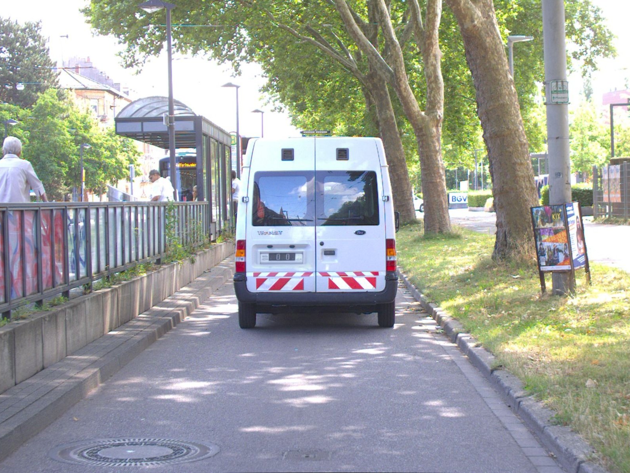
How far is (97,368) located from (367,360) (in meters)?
2.95

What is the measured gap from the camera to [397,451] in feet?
27.4

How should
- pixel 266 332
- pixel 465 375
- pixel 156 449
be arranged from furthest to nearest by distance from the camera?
pixel 266 332, pixel 465 375, pixel 156 449

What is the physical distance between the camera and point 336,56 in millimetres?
55192

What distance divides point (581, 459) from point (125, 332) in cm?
777

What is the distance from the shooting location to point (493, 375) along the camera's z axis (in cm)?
1203

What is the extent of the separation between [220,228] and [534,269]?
30.5 ft

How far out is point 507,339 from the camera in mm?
13591

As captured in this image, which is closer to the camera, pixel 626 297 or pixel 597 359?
pixel 597 359

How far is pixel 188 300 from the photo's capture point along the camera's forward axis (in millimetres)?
19162

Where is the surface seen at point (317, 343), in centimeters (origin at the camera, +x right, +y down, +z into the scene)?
(3, 116, 1472)

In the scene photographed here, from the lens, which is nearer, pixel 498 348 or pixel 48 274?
pixel 48 274

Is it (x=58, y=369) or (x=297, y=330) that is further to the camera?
(x=297, y=330)

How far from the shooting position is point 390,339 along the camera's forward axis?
49.5 ft

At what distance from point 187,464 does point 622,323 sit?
7733 millimetres

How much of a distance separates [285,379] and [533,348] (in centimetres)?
258

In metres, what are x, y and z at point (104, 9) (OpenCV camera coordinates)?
(-7.28, -7.78, 46.63)

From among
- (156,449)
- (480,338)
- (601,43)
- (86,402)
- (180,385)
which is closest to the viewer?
(156,449)

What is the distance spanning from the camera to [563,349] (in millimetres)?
12593

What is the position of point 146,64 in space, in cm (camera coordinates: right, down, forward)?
(-634, -643, 5077)

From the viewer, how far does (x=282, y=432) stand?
29.5 feet

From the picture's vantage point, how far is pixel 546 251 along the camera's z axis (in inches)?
826

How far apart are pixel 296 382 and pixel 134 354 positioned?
6.85 feet
